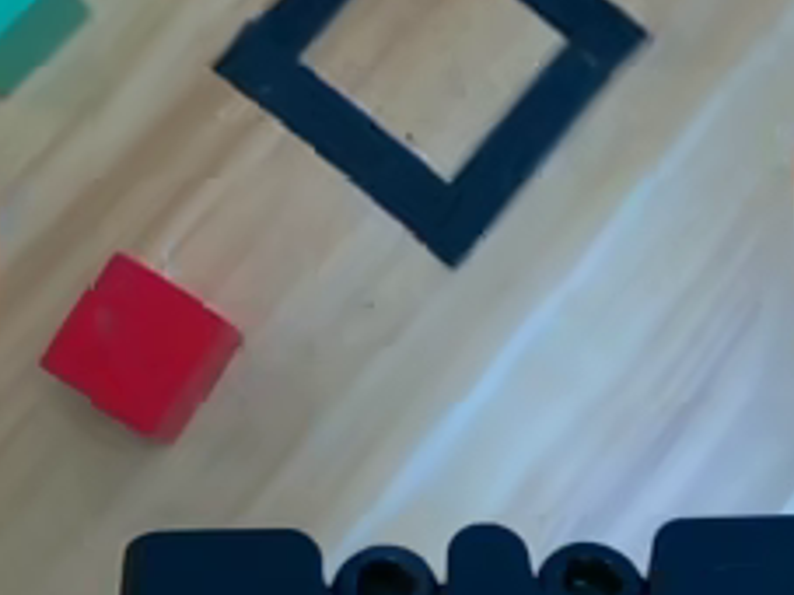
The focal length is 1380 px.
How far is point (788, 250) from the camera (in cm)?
42.6
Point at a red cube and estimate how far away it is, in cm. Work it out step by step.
Pixel: (141, 348)
Opposite edges: (101, 410), (181, 291)
Apparent size = sqrt((181 - 101)**2 + (410 - 291)**2) = 143 px
Actual size ~ 3.9 cm
Distance = focal length * actual size / apparent size = 1380 * 3.9 / 143 = 37.6 cm
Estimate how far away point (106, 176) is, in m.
0.442
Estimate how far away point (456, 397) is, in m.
0.419
